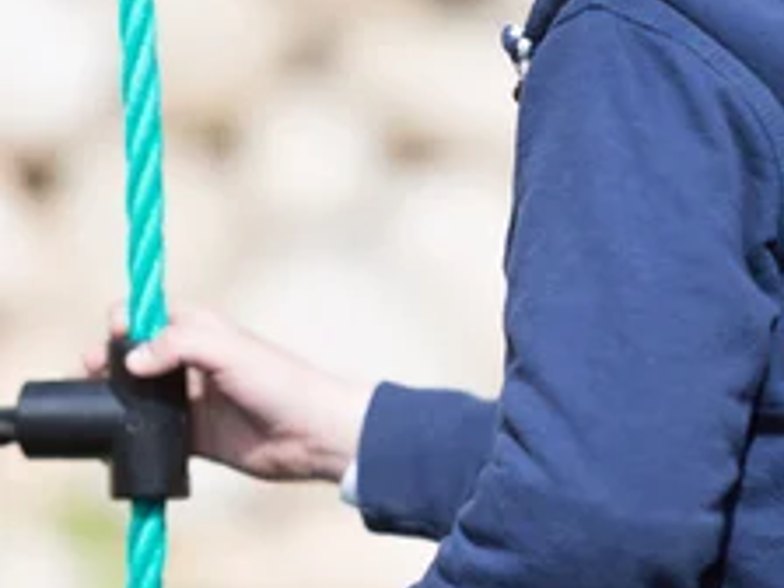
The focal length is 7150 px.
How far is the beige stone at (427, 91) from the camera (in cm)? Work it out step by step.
Opposite edges: (345, 76), (514, 76)
Actual size: about 22.1 cm
Size in pixels = 514 - 345 = 169 px
Distance from the camera = focal length * actual size / size in pixels = 7150 * 22.1 / 169 = 935.0 cm
